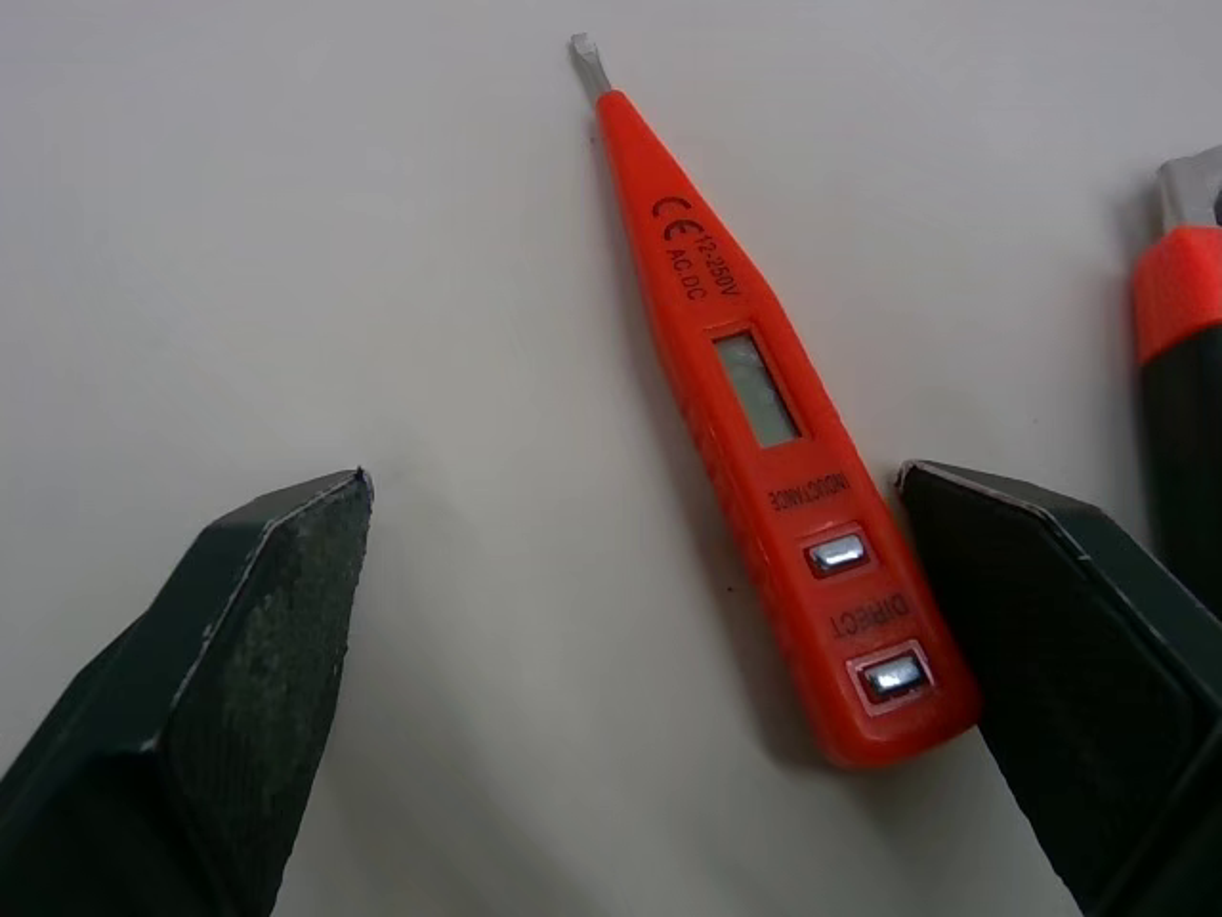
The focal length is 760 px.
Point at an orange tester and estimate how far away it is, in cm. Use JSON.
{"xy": [884, 679], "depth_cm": 8.1}
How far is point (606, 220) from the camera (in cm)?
11.8
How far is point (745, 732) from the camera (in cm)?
8.9
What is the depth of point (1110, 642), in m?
0.061
